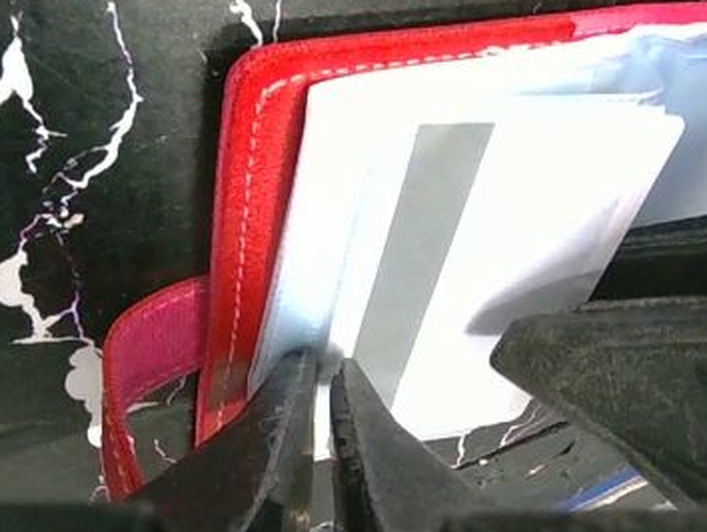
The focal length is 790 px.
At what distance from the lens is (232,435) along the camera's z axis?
100mm

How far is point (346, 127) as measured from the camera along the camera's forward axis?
0.110 m

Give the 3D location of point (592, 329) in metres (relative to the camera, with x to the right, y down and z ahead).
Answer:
(0.041, 0.011, 0.137)

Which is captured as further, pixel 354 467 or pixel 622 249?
pixel 622 249

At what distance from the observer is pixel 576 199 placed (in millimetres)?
135

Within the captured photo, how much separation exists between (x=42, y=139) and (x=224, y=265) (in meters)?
0.034

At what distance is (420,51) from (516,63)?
17 millimetres

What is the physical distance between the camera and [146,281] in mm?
121

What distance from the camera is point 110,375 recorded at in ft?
0.395

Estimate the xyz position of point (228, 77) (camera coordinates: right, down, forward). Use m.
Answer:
(-0.016, -0.025, 0.102)

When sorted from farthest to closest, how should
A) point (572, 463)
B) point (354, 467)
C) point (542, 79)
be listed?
1. point (572, 463)
2. point (542, 79)
3. point (354, 467)

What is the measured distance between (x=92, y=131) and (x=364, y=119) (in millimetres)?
37

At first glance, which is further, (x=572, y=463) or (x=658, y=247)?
(x=572, y=463)

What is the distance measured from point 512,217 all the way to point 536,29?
0.031 m

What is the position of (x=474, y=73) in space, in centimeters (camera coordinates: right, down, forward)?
(1.8, -2.8, 11.5)

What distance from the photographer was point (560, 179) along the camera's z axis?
13.0 centimetres

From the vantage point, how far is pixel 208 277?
126mm

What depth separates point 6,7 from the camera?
0.277ft

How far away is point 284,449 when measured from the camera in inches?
3.88

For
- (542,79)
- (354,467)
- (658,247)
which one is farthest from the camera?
(658,247)

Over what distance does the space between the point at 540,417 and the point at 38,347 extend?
0.527 ft

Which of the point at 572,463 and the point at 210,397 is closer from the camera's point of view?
the point at 210,397

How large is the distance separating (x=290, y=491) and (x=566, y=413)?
0.210 feet
